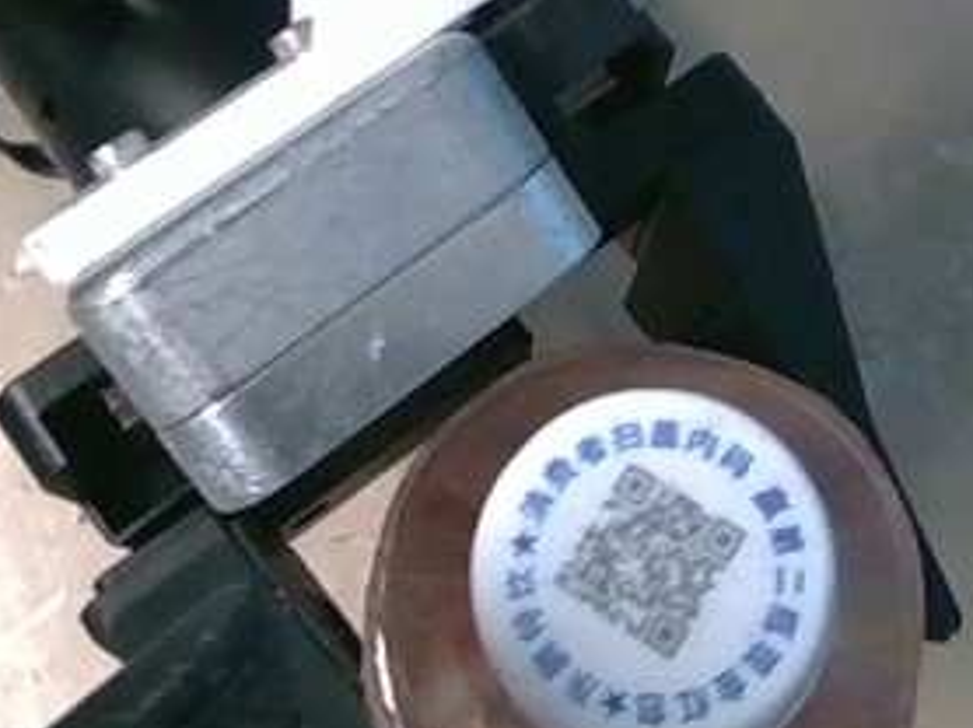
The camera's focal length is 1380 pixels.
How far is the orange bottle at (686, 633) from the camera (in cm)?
11.9
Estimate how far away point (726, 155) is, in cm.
18.6
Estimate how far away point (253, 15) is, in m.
0.190
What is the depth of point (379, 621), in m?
0.119
